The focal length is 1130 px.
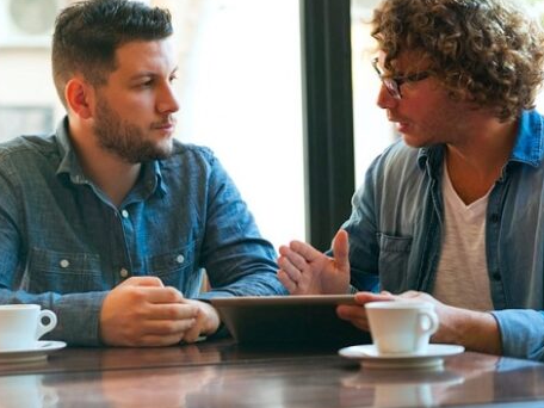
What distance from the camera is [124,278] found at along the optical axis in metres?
2.21

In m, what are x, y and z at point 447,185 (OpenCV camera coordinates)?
(0.35, -0.04, 2.22)

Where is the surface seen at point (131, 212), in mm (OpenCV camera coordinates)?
(-281, 18, 2268)

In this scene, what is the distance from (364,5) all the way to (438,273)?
145 cm

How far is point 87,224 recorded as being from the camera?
7.29 ft

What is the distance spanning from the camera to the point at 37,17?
312 cm

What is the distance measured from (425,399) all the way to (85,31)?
1.59 metres

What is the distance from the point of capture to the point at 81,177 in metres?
2.23

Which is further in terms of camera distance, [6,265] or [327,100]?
[327,100]

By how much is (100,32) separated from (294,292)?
745 millimetres

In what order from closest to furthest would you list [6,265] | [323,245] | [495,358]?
[495,358] < [6,265] < [323,245]

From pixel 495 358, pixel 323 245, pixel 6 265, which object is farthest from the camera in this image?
pixel 323 245

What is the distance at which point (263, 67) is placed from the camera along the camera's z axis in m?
3.35

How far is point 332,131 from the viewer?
3.33 meters

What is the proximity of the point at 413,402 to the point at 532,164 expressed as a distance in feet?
3.67

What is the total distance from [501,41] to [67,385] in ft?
4.19

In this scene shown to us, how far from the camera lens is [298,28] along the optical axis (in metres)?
3.35

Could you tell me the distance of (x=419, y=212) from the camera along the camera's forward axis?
2.22 m

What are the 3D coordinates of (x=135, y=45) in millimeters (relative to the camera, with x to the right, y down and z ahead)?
(-287, -332, 2379)

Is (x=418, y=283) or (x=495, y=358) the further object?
(x=418, y=283)

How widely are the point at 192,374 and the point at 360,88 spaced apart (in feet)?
7.08

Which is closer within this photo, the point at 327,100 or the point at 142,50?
the point at 142,50

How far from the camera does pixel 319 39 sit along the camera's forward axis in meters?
3.31
